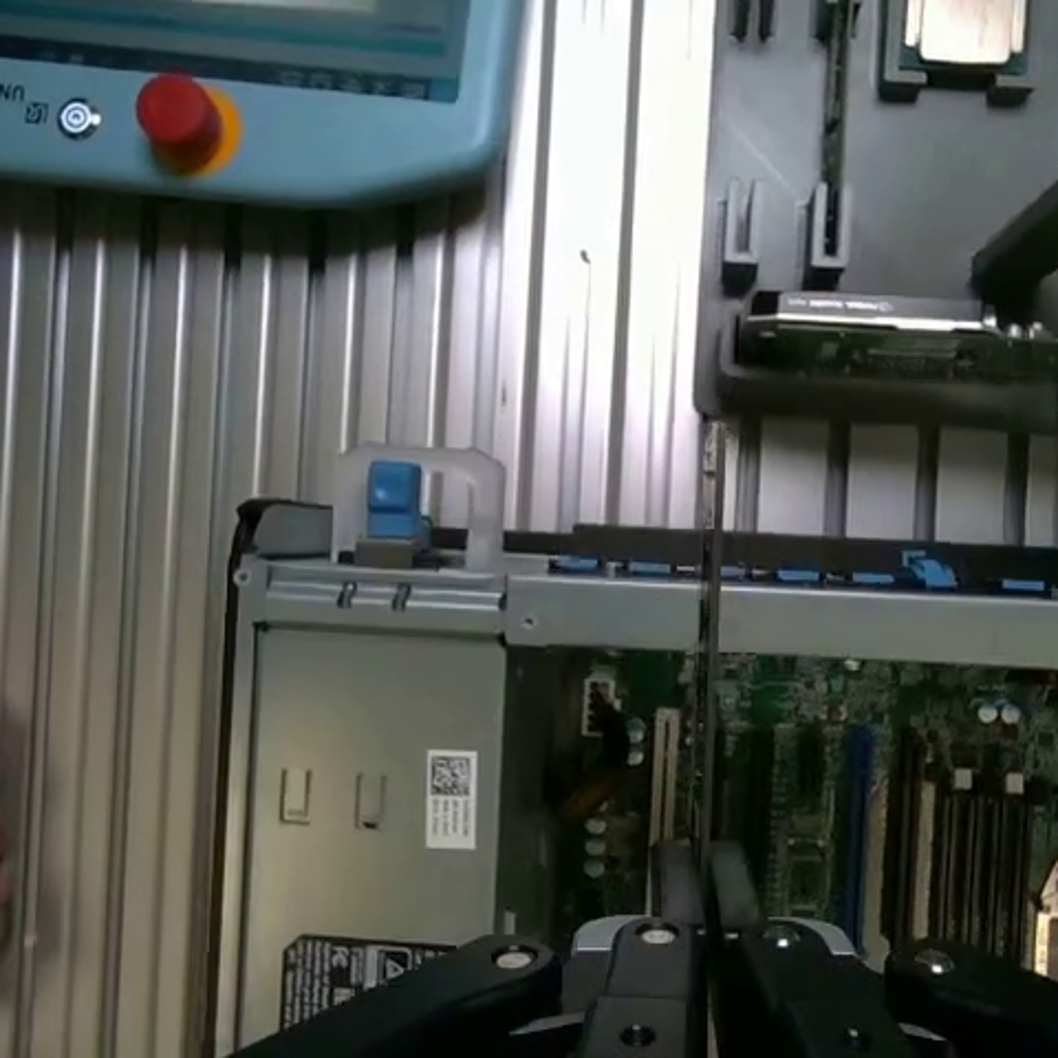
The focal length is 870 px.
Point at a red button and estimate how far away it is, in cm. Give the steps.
Pixel: (179, 120)
Opposite edges: (154, 145), (205, 94)
Span in pixels = sqrt((205 - 154)^2 + (145 - 94)^2) = 72 px
Actual span: about 2.9 cm
Distance from the camera = focal length * actual span / span in pixels = 870 * 2.9 / 72 = 35.0 cm
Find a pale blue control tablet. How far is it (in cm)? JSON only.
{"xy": [247, 100], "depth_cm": 35.7}
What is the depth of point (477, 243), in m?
0.393
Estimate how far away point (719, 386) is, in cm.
37.5
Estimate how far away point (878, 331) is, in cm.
30.3
